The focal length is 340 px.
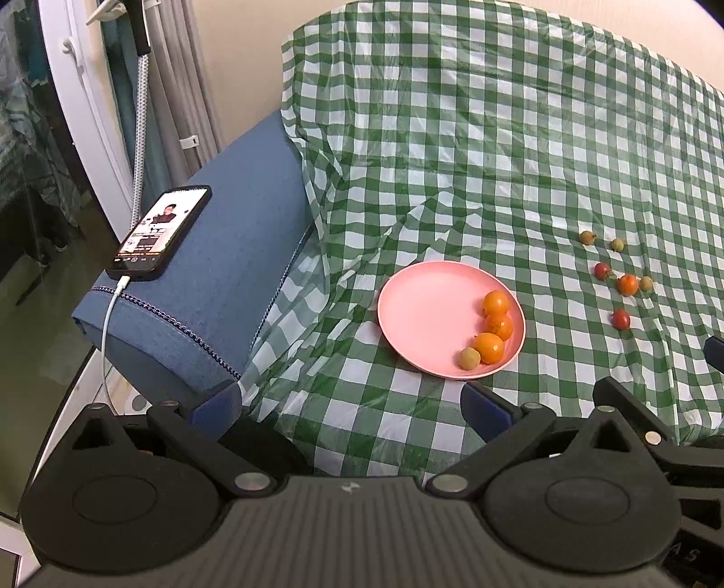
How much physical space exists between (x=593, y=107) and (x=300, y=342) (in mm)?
780

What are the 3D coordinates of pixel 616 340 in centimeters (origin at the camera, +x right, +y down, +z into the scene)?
(39.3, 5.9, 38.7)

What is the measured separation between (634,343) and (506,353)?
23.5 centimetres

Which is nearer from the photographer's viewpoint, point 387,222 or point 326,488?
point 326,488

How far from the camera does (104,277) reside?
289mm

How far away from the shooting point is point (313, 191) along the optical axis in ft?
1.598

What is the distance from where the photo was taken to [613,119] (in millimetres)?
504

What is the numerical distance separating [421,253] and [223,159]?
0.351 metres

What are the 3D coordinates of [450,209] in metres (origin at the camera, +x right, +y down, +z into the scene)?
(0.184, -0.174, 0.601)

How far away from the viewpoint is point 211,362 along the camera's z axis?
0.292 meters

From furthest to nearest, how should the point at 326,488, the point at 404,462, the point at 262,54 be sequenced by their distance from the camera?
the point at 262,54 → the point at 404,462 → the point at 326,488

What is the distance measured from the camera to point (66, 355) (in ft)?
2.575

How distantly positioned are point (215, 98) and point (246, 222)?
82.0 centimetres

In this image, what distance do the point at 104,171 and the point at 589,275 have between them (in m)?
1.280

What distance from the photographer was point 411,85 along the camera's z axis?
1.922 ft

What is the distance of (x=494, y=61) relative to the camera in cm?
52.7

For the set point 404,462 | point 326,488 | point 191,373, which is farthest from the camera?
point 404,462

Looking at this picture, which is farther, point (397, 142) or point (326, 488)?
point (397, 142)

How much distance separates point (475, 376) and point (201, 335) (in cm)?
28.9

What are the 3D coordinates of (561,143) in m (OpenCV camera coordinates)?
(0.446, -0.339, 0.559)

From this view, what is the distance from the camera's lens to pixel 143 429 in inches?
3.12

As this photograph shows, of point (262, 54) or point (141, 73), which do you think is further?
point (262, 54)

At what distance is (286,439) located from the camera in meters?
0.345
